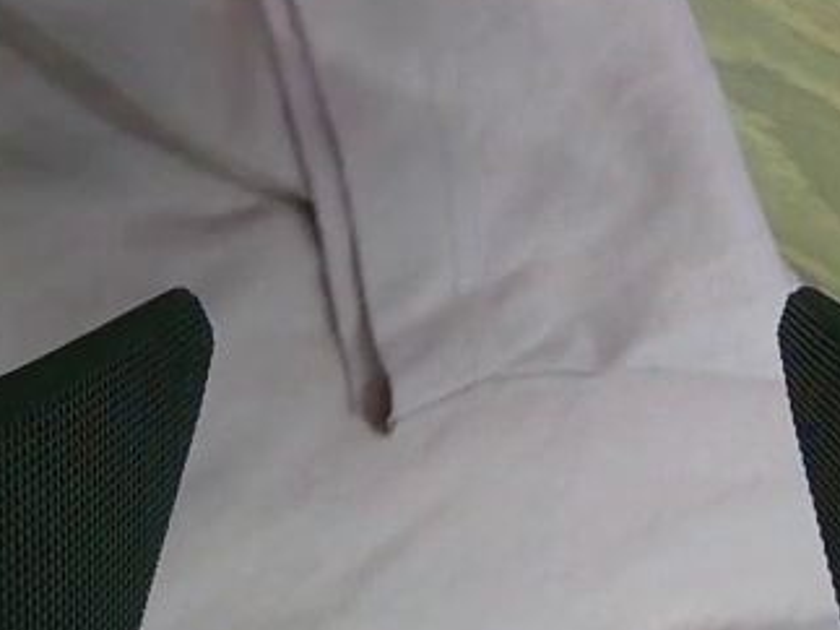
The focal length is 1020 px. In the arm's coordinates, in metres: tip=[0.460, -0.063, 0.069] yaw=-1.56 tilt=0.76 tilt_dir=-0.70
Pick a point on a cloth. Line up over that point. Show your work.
Cloth: pixel (386, 100)
Where the gripper would land: (354, 195)
Error right in the image: about 0.007 m
Error up in the image: about 0.017 m
Image right, in the arm's axes = (cos(yaw), sin(yaw)) = (cos(-1.56), sin(-1.56)) = (0.011, -1.000)
Image up, in the arm's axes = (-sin(yaw), cos(yaw)) = (1.000, 0.011)
Move = error right * image right + error up * image up = 0.007 * (0.011, -1.000) + 0.017 * (1.000, 0.011) = (0.017, -0.007) m
Goal = tip + move = (0.460, -0.063) + (0.017, -0.007) = (0.477, -0.070) m
Distance to move = sqrt(0.017^2 + (-0.007)^2) = 0.018 m
Already lined up (within 0.02 m)? 0.018 < 0.02, so yes
